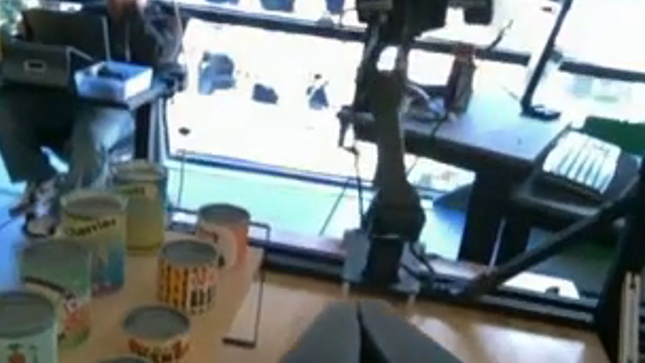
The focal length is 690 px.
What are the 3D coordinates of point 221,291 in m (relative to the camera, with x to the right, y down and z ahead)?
(-0.113, 0.123, 0.757)

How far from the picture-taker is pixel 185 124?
12.349 feet

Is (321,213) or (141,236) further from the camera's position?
(321,213)

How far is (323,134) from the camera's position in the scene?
372.9 cm

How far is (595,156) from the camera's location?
171.1 centimetres

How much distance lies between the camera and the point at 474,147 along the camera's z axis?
1.479 meters

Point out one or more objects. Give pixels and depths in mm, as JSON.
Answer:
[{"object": "person", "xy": [111, 15], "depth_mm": 2725}]

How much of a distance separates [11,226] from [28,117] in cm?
52.5

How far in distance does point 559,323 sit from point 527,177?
1.467 ft

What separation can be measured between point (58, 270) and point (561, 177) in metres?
1.170

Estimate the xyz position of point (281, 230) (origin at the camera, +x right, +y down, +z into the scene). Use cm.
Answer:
(-7.7, 8.9, 123.9)

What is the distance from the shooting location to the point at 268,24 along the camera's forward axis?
3.566 metres

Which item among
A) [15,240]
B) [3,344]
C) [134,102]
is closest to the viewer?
[3,344]

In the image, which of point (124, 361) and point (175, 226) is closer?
point (124, 361)

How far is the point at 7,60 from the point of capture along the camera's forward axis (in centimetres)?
227.3

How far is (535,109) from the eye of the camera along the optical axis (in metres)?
1.854

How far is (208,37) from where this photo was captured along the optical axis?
3.619m

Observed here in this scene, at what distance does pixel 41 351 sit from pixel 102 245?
191mm
